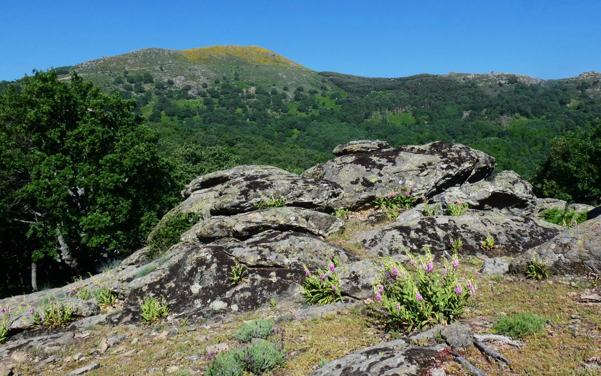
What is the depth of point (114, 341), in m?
7.129
